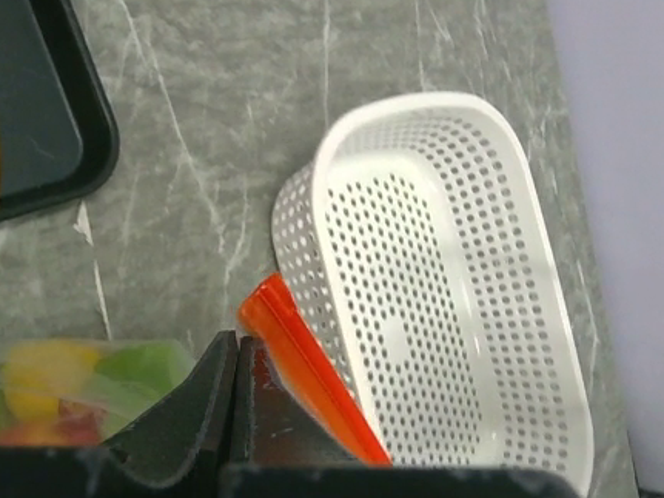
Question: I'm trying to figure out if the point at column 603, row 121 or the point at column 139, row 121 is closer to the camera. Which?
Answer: the point at column 139, row 121

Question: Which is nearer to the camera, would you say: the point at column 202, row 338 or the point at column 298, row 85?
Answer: the point at column 202, row 338

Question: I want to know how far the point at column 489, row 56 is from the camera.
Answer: about 66.3 cm

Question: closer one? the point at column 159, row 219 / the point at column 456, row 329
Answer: the point at column 159, row 219

